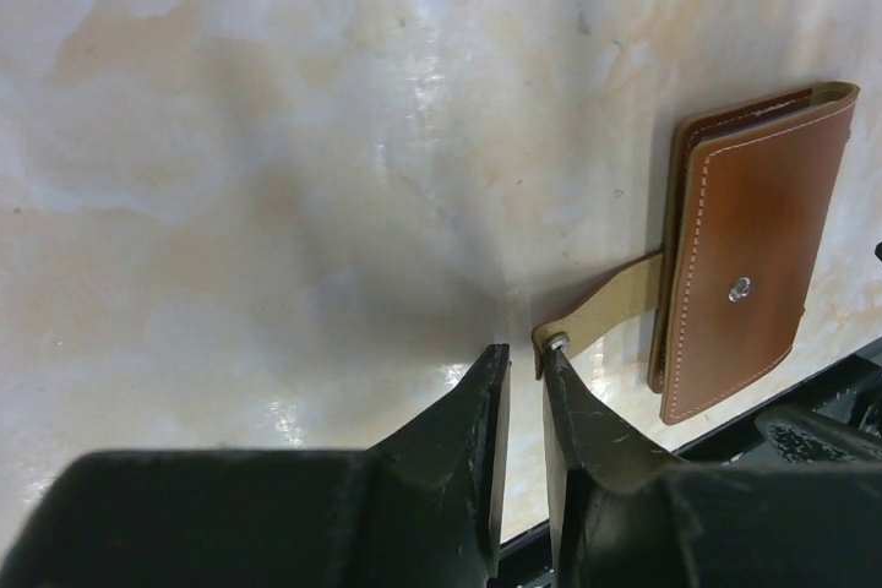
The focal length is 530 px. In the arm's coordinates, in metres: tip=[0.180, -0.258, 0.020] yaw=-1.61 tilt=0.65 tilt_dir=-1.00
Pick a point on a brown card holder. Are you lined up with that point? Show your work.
Brown card holder: at (756, 152)
Spot straight below the gripper: (507, 348)
Offset right in the image: about 0.067 m
Offset up in the image: about 0.054 m
Image right, in the arm's axes = (cos(yaw), sin(yaw)) = (cos(-1.61), sin(-1.61)) = (-0.039, -0.999)
Image up, in the arm's axes = (-sin(yaw), cos(yaw)) = (0.999, -0.039)
Move = offset right * image right + offset up * image up = 0.067 * (-0.039, -0.999) + 0.054 * (0.999, -0.039) = (0.051, -0.069) m
Goal = tip + move = (0.180, -0.258) + (0.051, -0.069) = (0.231, -0.327) m
Distance to move = sqrt(0.051^2 + (-0.069)^2) = 0.086 m
Lined up (within 0.02 m)? 0.086 >= 0.02, so no
